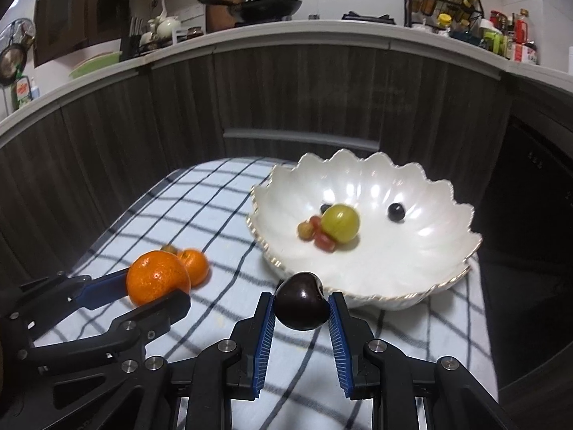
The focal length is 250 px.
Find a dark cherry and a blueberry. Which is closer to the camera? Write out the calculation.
Dark cherry: pixel (300, 306), depth ~ 10.6 cm
Blueberry: pixel (396, 211), depth ~ 33.6 cm
Depths: 10.6 < 33.6
Answer: dark cherry
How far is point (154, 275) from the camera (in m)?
0.123
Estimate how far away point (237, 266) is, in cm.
30.0
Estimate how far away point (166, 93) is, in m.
0.808
